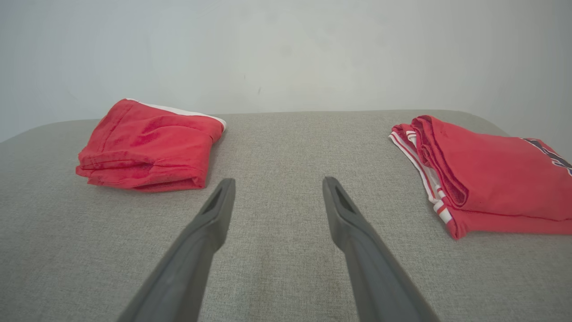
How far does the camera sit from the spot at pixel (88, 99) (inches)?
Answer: roughly 25.0 in
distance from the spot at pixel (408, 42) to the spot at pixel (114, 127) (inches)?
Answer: roughly 23.6 in
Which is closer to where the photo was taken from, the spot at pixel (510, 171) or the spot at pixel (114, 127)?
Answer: the spot at pixel (510, 171)
